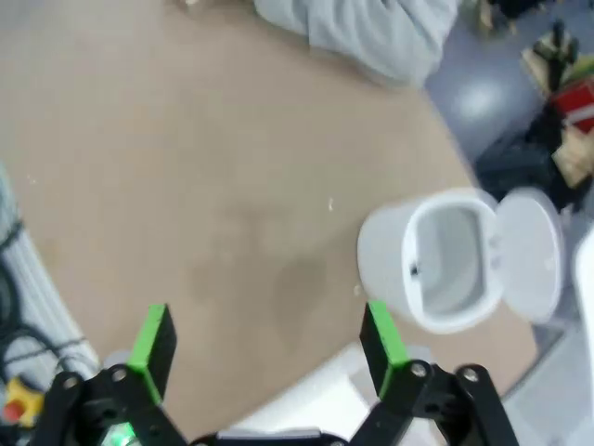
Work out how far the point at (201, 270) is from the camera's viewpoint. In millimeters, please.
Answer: 409mm.
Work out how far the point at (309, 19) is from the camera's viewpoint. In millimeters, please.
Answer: 391mm.
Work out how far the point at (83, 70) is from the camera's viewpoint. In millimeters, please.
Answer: 378mm.
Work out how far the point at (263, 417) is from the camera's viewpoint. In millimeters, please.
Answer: 412mm.
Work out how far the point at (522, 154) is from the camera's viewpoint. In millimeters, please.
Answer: 1168mm.
